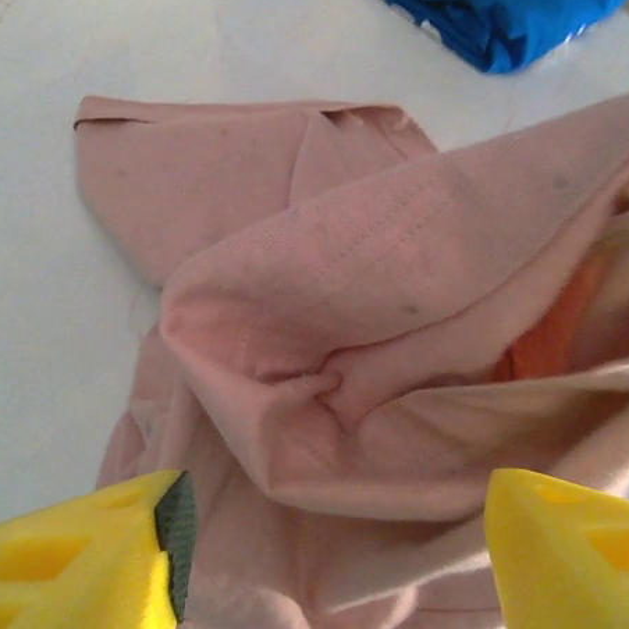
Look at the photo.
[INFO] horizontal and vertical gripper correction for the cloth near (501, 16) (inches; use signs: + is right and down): [+5.2, -3.3]
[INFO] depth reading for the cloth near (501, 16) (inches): 17.0
